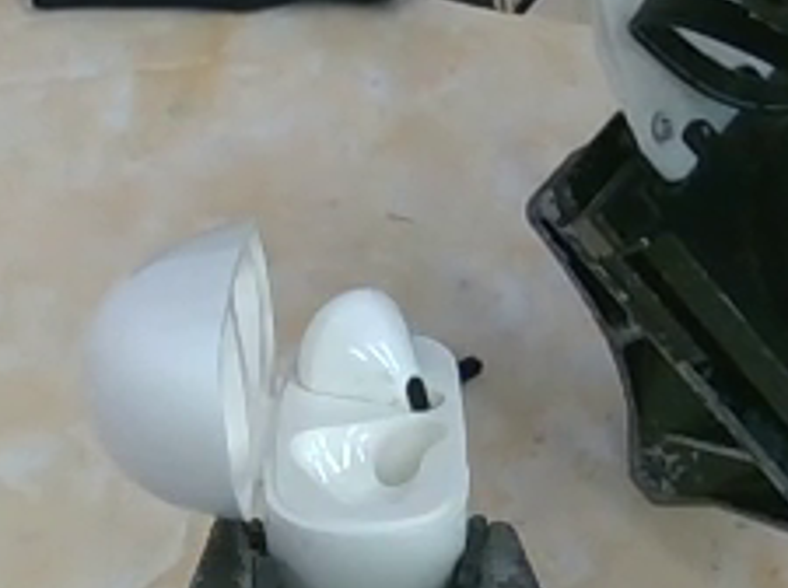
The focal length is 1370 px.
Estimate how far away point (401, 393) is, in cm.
14.8
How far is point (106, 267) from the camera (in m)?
0.41
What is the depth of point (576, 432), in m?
0.39
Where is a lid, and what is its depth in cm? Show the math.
Position in the image: (183, 334)
Edges: (85, 369), (271, 369)
Span in the image = 271 − 85 = 186 px
True span ≈ 2.0 cm
Distance from the camera = focal length × true span / span in the image = 1370 × 2.0 / 186 = 14.7 cm
